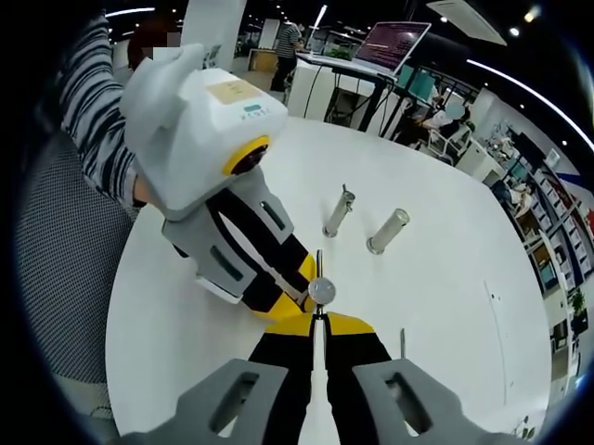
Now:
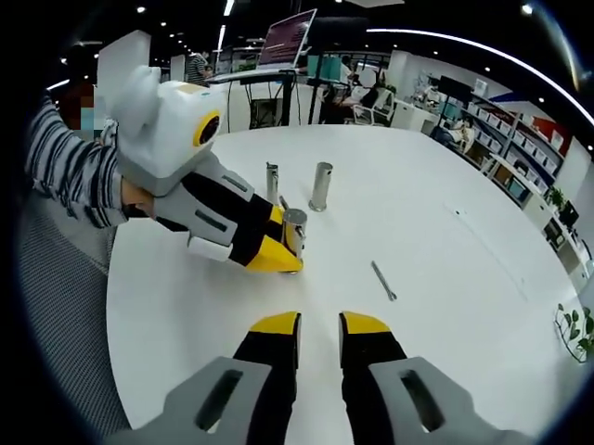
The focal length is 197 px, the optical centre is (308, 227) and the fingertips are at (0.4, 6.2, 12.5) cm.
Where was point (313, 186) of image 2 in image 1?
[381, 226]
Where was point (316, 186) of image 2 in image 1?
[383, 228]
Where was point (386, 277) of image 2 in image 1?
[406, 346]
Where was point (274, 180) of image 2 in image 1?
[345, 209]
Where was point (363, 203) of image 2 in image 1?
[418, 259]
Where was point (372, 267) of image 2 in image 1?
[400, 333]
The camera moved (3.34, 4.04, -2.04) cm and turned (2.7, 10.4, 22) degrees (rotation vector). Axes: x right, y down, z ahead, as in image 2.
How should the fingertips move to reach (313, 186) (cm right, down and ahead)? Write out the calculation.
Match in image 1: (381, 226)
Lens distortion: small
Corrected for the turn = (381, 226) rotated by (-2.7, -10.4, -22) degrees = (340, 216)
Parallax in y = 216 - 186 = 30 px
Pixels from centre = 216 - 227 = -11 px
Depth = (focal length * move down - pixels from centre * move ahead) / parallax = (197 * 4.04 - (-11) * (-2.04)) / 30 = (795.88 - 22.44) / 30 = 773.44 / 30 = 25.8 cm
Right of the camera = (x - centre x) * depth / focal length = (313 - 308) * 25.8 / 197 = 0.7 cm
Down from the camera = (y - centre y) * depth / focal length = (186 - 227) * 25.8 / 197 = -5.4 cm
Offset = (right, down, depth) - fingertips = (0.7, -5.4, 25.8) - (0.4, 6.2, 12.5) = (0.3, -11.6, 13.3) cm
Is that point where the fingertips would close? no
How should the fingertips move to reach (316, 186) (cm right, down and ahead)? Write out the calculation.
Match in image 1: (383, 228)
Lens distortion: small
Corrected for the turn = (383, 228) rotated by (-2.7, -10.4, -22) degrees = (342, 217)
Parallax in y = 217 - 186 = 31 px
Pixels from centre = 217 - 227 = -10 px
Depth = (focal length * move down - pixels from centre * move ahead) / parallax = (197 * 4.04 - (-10) * (-2.04)) / 31 = (795.88 - 20.4) / 31 = 775.48 / 31 = 25.0 cm
Right of the camera = (x - centre x) * depth / focal length = (316 - 308) * 25.0 / 197 = 1.0 cm
Down from the camera = (y - centre y) * depth / focal length = (186 - 227) * 25.0 / 197 = -5.2 cm
Offset = (right, down, depth) - fingertips = (1.0, -5.2, 25.0) - (0.4, 6.2, 12.5) = (0.6, -11.4, 12.5) cm
Is that point where the fingertips would close? no
